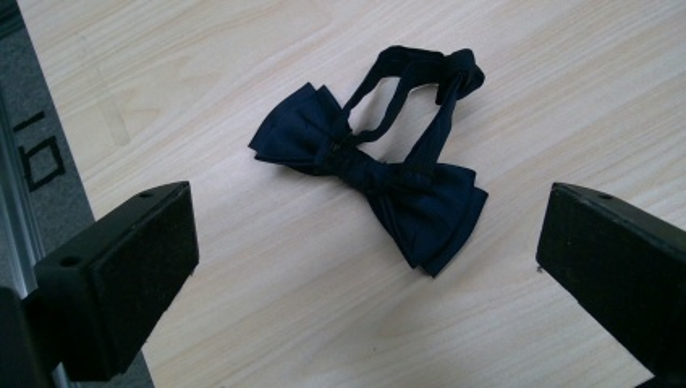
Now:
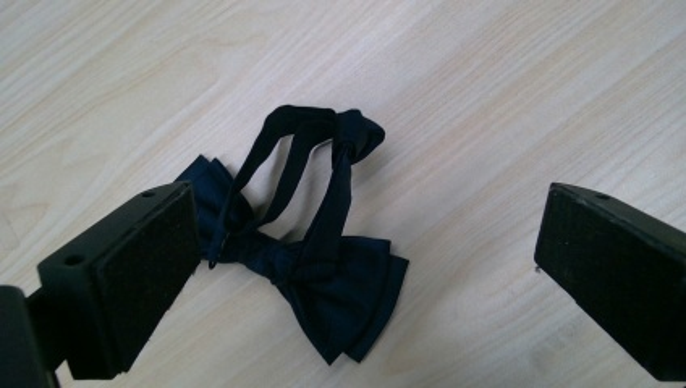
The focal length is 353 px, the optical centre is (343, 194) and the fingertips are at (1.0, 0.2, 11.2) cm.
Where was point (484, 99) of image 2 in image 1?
[570, 67]
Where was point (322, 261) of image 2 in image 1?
[422, 174]
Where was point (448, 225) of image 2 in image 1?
[526, 170]
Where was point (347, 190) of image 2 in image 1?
[449, 123]
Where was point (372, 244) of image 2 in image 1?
[461, 173]
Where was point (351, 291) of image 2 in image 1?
[439, 209]
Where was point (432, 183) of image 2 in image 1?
[515, 132]
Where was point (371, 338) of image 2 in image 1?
[446, 257]
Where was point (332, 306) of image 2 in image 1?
[418, 221]
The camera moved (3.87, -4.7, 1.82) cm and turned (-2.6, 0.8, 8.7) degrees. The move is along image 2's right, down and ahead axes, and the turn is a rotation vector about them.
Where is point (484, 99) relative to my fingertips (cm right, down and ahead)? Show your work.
In image 1: (570, 67)
Lens distortion: small
Without the rotation = (570, 67) rotated by (2.6, -0.8, -8.7) degrees = (544, 17)
Shift in y = 17 - 99 = -82 px
Pixels from centre = 17 - 194 = -177 px
Depth = (focal length * move down - pixels from centre * move ahead) / shift = (353 * (-4.7) - (-177) * 1.82) / (-82) = (-1659.1 - (-322.14)) / (-82) = -1336.96 / (-82) = 16.3 cm
Right of the camera = (x - centre x) * depth / focal length = (484 - 343) * 16.3 / 353 = 6.5 cm
Down from the camera = (y - centre y) * depth / focal length = (99 - 194) * 16.3 / 353 = -4.4 cm
Offset = (right, down, depth) - fingertips = (6.5, -4.4, 16.3) - (1.0, 0.2, 11.2) = (5.5, -4.6, 5.1) cm
Between the fingers? no
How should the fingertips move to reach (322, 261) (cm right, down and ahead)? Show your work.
In image 1: (422, 174)
Lens distortion: small
Without the rotation = (422, 174) rotated by (2.6, -0.8, -8.7) degrees = (412, 147)
Shift in y = 147 - 261 = -114 px
Pixels from centre = 147 - 194 = -47 px
Depth = (focal length * move down - pixels from centre * move ahead) / shift = (353 * (-4.7) - (-47) * 1.82) / (-114) = (-1659.1 - (-85.54)) / (-114) = -1573.56 / (-114) = 13.8 cm
Right of the camera = (x - centre x) * depth / focal length = (322 - 343) * 13.8 / 353 = -0.8 cm
Down from the camera = (y - centre y) * depth / focal length = (261 - 194) * 13.8 / 353 = 2.6 cm
Offset = (right, down, depth) - fingertips = (-0.8, 2.6, 13.8) - (1.0, 0.2, 11.2) = (-1.8, 2.4, 2.6) cm
Between the fingers? no
